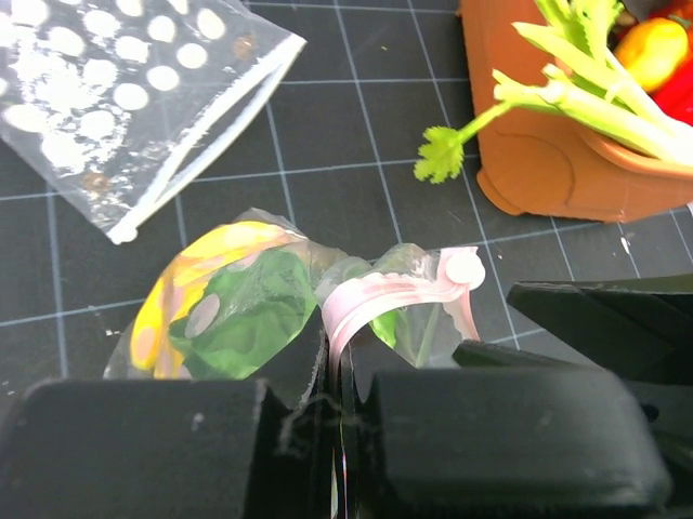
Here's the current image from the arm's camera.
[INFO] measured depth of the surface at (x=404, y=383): 3.5 centimetres.
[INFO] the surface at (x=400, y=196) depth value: 46.5 centimetres.
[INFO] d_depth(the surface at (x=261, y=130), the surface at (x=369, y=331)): 32.6 centimetres.
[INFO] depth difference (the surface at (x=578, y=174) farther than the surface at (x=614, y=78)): 8.8 centimetres.
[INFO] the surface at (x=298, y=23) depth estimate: 49.2 centimetres.
